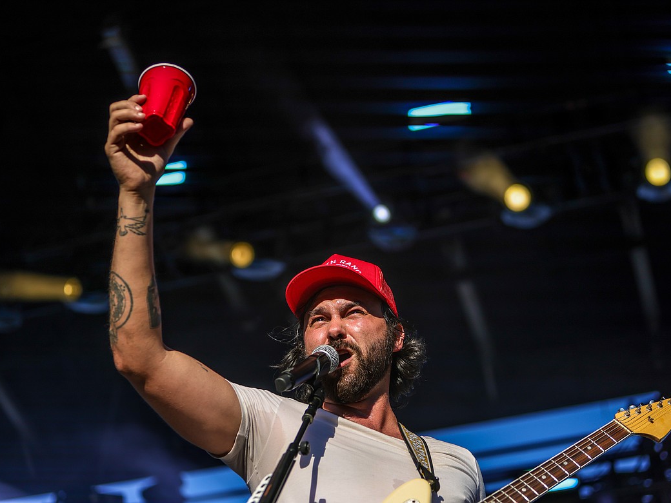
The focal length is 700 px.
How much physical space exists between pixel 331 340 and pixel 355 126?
4144 millimetres

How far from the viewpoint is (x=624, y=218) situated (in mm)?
7222

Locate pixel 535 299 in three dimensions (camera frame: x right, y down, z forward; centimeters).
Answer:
(222, 53, 778)

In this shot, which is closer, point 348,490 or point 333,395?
point 348,490

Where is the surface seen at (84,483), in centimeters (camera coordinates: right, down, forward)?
(-306, 282, 849)

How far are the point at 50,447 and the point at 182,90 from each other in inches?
332

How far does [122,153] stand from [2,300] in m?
6.33

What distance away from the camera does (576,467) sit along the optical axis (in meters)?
2.15

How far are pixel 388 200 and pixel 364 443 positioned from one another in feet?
14.5

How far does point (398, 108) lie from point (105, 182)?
2.83m

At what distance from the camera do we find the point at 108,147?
1.72 meters

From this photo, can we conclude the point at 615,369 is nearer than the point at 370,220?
No

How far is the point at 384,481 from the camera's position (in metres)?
2.05

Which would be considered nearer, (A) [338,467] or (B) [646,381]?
(A) [338,467]

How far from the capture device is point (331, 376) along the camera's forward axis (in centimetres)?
237

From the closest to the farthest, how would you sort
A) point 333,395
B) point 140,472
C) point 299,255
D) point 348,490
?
point 348,490 < point 333,395 < point 299,255 < point 140,472

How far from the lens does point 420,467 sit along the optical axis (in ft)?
7.02

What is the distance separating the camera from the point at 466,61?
5.56 metres

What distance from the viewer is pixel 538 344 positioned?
7.91 m

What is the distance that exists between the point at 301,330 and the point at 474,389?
18.8ft

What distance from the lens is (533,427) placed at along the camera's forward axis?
785 centimetres

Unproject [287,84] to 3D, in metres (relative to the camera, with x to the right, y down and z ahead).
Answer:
(-0.39, -1.35, 5.68)

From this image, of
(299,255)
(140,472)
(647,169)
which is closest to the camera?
(647,169)
